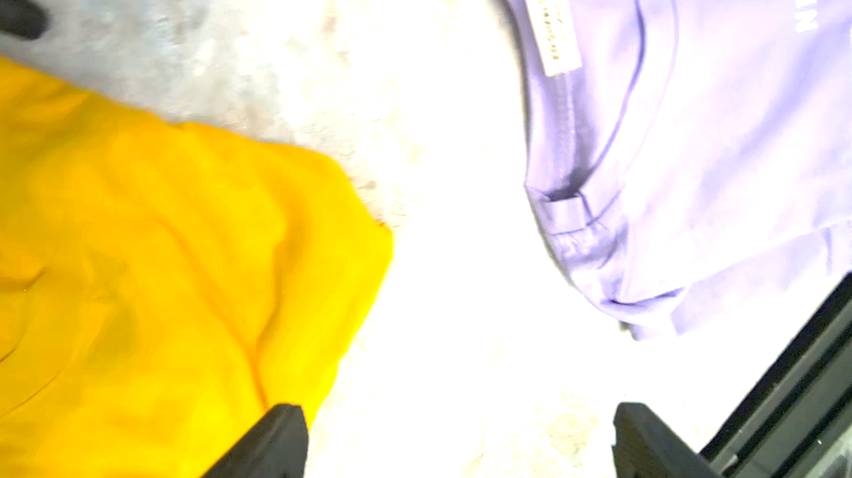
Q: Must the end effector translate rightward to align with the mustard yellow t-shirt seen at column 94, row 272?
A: no
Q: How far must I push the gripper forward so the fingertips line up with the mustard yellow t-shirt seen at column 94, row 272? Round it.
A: 3 inches
